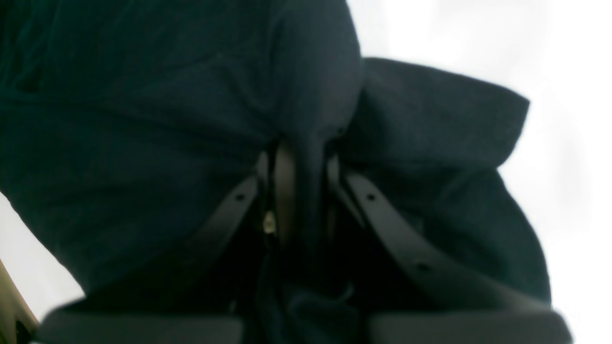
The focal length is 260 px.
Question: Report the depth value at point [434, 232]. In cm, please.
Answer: 11.5 centimetres.

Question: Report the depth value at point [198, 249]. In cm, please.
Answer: 6.2 centimetres.

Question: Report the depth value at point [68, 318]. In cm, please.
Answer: 3.8 centimetres.

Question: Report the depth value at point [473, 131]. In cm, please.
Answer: 11.4 centimetres.

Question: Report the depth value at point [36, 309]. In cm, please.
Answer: 22.3 centimetres.

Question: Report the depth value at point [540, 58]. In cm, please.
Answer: 10.9 centimetres.

